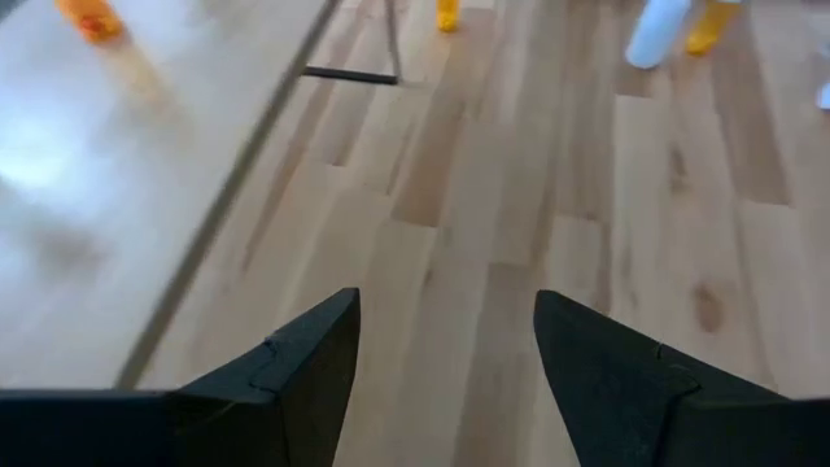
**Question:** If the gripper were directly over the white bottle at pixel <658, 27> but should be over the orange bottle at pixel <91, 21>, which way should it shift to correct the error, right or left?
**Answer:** left

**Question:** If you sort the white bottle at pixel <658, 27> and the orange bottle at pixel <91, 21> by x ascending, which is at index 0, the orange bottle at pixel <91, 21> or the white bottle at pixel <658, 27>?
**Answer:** the orange bottle

